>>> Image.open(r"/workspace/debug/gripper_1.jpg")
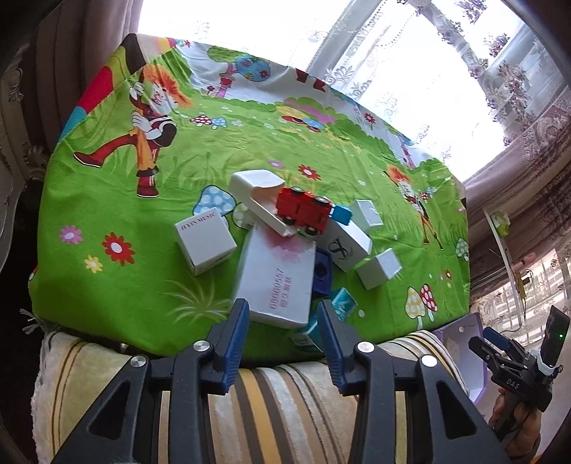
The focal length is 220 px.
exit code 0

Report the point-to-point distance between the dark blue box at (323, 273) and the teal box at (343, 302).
1.5 in.
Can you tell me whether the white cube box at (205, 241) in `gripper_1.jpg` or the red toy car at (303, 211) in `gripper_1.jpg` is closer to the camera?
The white cube box.
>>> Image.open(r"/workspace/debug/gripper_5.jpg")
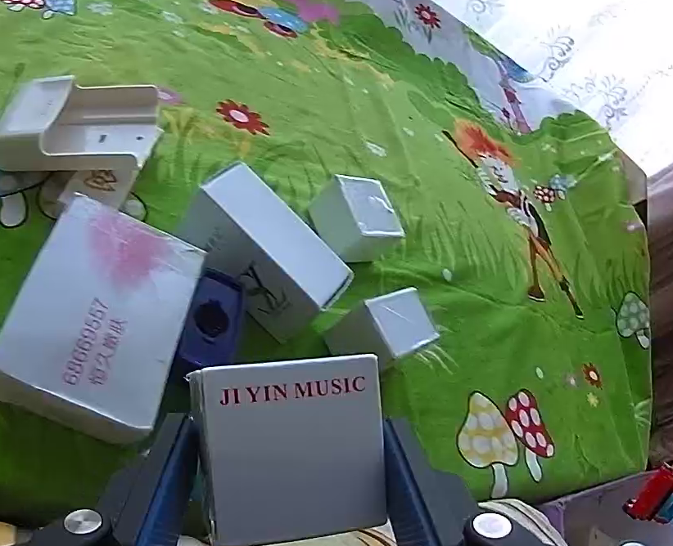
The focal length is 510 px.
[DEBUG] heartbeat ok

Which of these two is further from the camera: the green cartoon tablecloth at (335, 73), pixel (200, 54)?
The green cartoon tablecloth at (335, 73).
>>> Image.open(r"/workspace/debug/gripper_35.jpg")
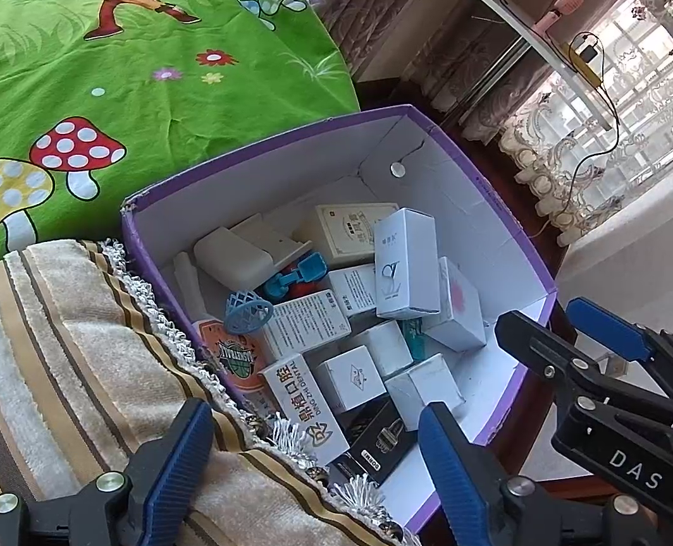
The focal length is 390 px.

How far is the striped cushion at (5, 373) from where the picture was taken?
3.1 in.
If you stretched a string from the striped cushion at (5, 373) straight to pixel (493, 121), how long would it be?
68.0 in.
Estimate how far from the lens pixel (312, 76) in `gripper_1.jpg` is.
18.5 in.
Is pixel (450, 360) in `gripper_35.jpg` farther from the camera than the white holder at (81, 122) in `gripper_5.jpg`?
Yes.
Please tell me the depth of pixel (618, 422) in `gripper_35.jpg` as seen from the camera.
3.6 in.
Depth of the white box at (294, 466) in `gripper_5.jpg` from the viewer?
3.9 in.
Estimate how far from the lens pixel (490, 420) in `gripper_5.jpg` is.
12.9 in.
